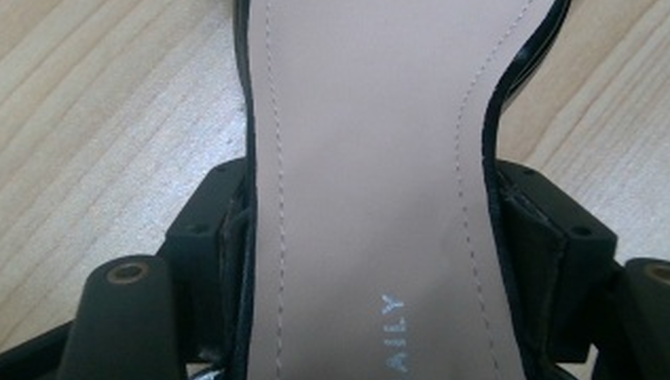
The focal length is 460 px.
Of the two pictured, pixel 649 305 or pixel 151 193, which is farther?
pixel 151 193

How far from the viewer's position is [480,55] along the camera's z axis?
0.095 meters

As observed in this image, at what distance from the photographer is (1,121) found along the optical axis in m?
0.115

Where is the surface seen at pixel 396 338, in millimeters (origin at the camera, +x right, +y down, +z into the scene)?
(10, 25, 75)

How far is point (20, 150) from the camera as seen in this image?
11.5cm

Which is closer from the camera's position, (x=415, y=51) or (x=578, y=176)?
(x=415, y=51)

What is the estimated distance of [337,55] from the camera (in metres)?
0.094

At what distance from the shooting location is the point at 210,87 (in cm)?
12.0

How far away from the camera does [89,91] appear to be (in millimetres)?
118

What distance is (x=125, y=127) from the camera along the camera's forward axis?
0.384 ft

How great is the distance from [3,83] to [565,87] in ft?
0.485

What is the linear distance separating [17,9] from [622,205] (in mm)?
168

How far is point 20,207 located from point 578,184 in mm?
144

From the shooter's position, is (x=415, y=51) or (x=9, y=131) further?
(x=9, y=131)

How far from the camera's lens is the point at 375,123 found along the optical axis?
0.295ft

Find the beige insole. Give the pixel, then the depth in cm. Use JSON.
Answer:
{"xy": [377, 159], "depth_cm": 8.8}

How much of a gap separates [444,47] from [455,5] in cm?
1.1

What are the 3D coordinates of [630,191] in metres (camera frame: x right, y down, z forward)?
(0.081, 0.000, 0.124)
